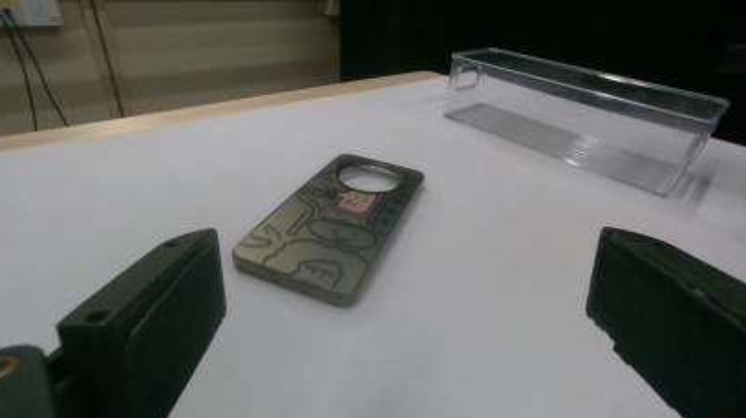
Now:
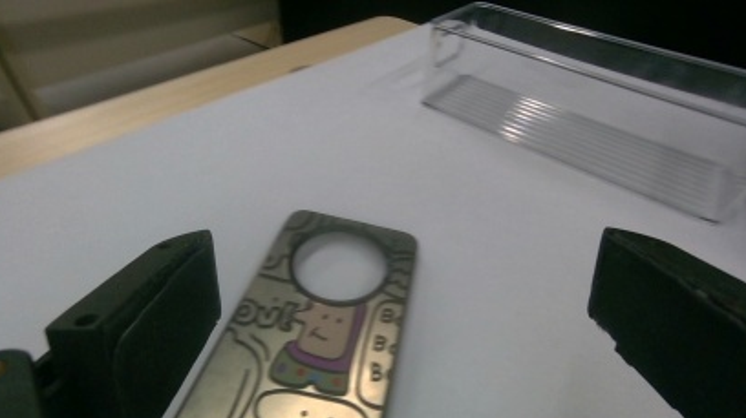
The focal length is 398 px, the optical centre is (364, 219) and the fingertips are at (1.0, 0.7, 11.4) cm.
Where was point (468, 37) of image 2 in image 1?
[483, 69]
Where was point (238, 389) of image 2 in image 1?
[299, 217]
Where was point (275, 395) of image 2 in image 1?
[321, 221]
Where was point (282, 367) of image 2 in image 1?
[326, 212]
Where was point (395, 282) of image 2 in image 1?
[405, 188]
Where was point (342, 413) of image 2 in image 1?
[361, 233]
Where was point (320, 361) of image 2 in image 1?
[350, 212]
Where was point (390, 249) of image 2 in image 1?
[404, 175]
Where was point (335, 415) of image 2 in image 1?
[357, 233]
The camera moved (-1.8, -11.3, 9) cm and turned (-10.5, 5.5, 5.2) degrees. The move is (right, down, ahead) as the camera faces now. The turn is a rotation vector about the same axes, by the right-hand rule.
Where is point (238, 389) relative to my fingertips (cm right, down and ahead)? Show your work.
Match in image 1: (299, 217)
Lens distortion: small
Corrected for the turn = (299, 217) rotated by (10.5, -5.5, -5.2) degrees = (254, 150)
Shift in y = 150 - 389 = -239 px
Pixels from centre = 150 - 219 = -69 px
Depth = (focal length · move down - pixels from centre · move ahead) / shift = (398 · (-11.3) - (-69) · 9) / (-239) = (-4497.4 - (-621)) / (-239) = -3876.4 / (-239) = 16.2 cm
Right of the camera = (x - centre x) · depth / focal length = (238 - 364) · 16.2 / 398 = -5.1 cm
Down from the camera = (y - centre y) · depth / focal length = (389 - 219) · 16.2 / 398 = 6.9 cm
From the fingertips = (right, down, depth) - fingertips = (-5.1, 6.9, 16.2) - (1.0, 0.7, 11.4) = (-6.1, 6.2, 4.8) cm
Between the fingers? no
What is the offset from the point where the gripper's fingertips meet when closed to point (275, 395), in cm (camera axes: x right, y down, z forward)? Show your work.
Match in image 1: (321, 221)
Lens distortion: small
Corrected for the turn = (321, 221) rotated by (10.5, -5.5, -5.2) degrees = (278, 153)
Shift in y = 153 - 395 = -242 px
Pixels from centre = 153 - 219 = -66 px
Depth = (focal length · move down - pixels from centre · move ahead) / shift = (398 · (-11.3) - (-66) · 9) / (-242) = (-4497.4 - (-594)) / (-242) = -3903.4 / (-242) = 16.1 cm
Right of the camera = (x - centre x) · depth / focal length = (275 - 364) · 16.1 / 398 = -3.6 cm
Down from the camera = (y - centre y) · depth / focal length = (395 - 219) · 16.1 / 398 = 7.1 cm
From the fingertips = (right, down, depth) - fingertips = (-3.6, 7.1, 16.1) - (1.0, 0.7, 11.4) = (-4.6, 6.4, 4.7) cm
Between the fingers? no
